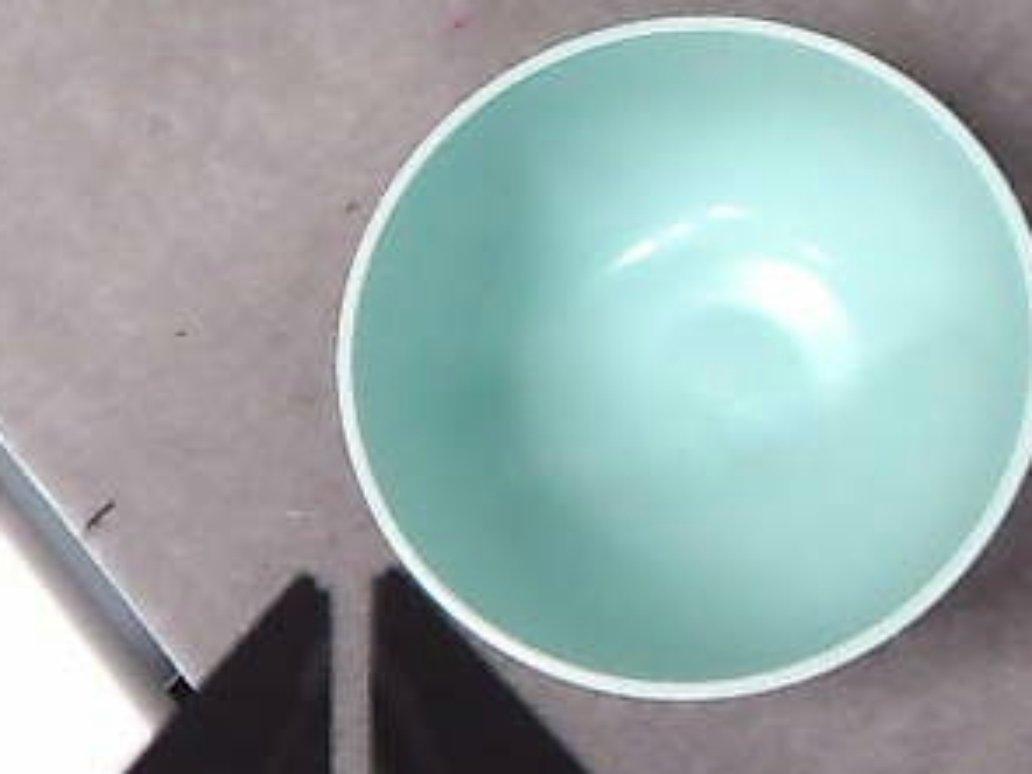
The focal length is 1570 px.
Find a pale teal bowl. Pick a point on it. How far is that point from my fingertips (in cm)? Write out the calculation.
Where the fingertips would meet: at (355, 626), depth: about 12.3 cm
Pale teal bowl: at (690, 330), depth: about 32.3 cm
Forward = object depth - fingertip depth = 32.3 - 12.3 = 20.0 cm
Right of the fingertips: about 7.0 cm
Down from the fingertips: about -1.3 cm
Straight-line distance = sqrt(forward^2 + right^2 + down^2) = sqrt(20.0^2 + 7.0^2 + (-1.3)^2) = 21.2 cm
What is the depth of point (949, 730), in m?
0.285
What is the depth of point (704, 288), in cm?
32.4
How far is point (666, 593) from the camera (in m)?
0.297
